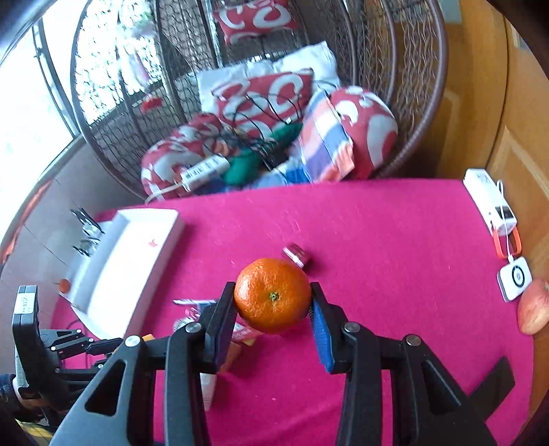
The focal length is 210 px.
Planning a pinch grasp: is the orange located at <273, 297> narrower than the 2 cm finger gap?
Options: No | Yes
No
